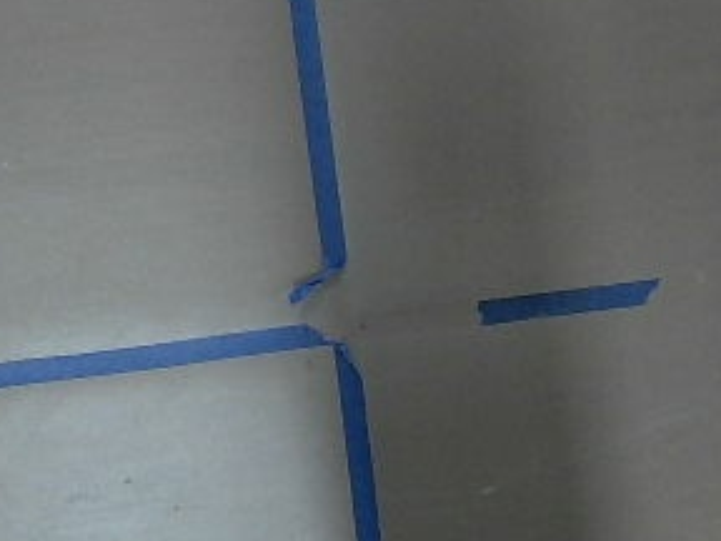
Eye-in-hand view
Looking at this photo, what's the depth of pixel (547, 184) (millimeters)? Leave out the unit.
477
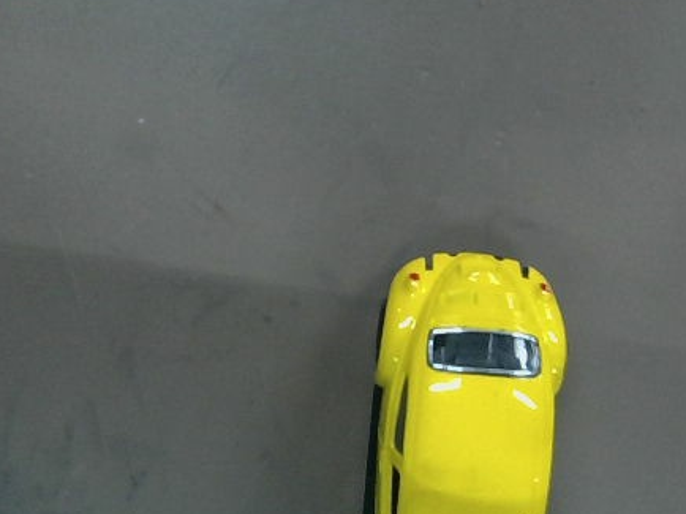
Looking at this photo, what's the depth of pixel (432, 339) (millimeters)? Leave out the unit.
170
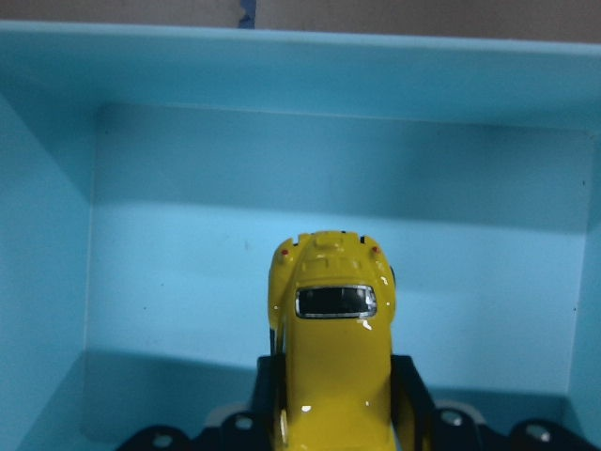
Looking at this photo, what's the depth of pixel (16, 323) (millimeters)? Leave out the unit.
224
